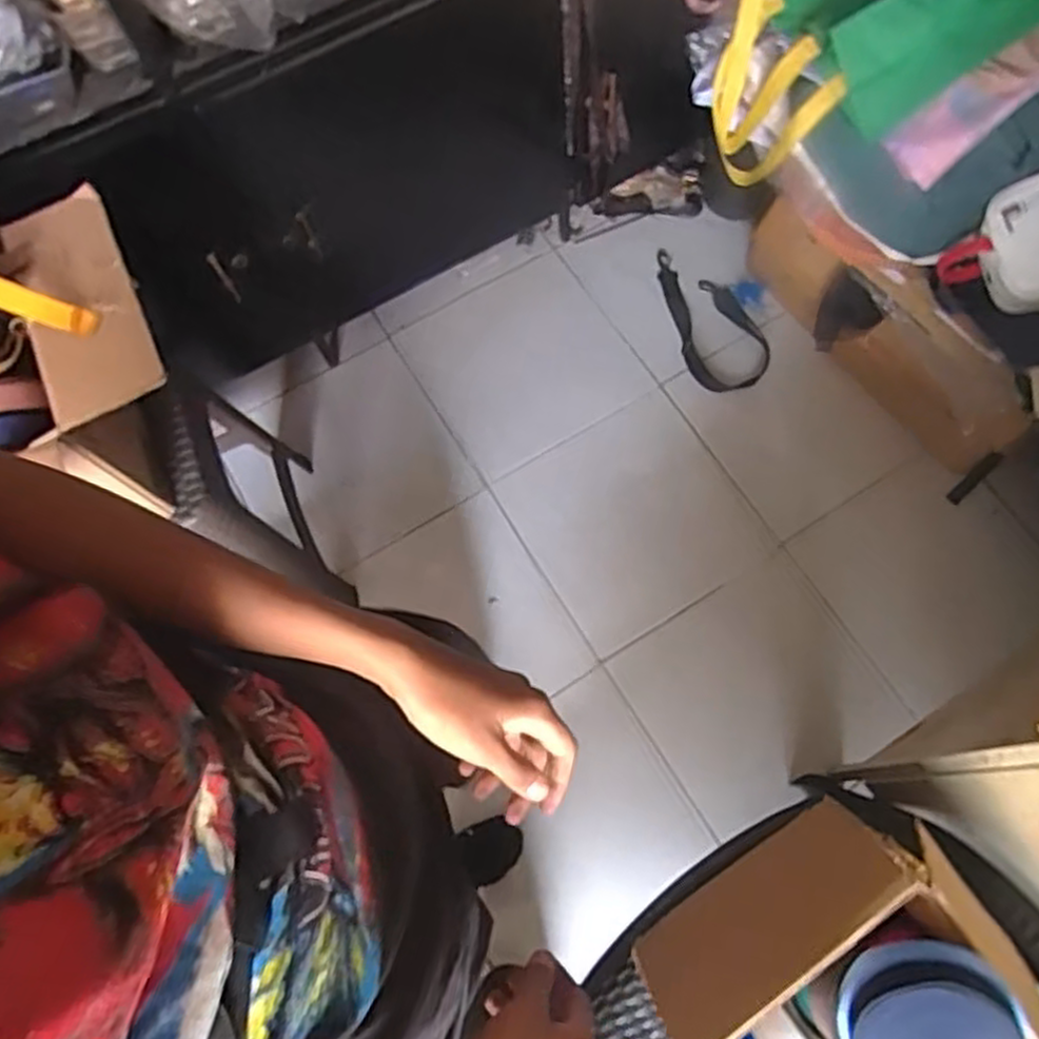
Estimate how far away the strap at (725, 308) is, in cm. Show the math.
Opposite edges: (665, 249), (714, 393)
Physical size: about 31.3 cm
Size in pixels = sqrt((714 - 665)^2 + (393 - 249)^2) = 152 px
Focal length: about 780 px
Depth = focal length * physical size / size in pixels = 780 * 31.3 / 152 = 160.6 cm
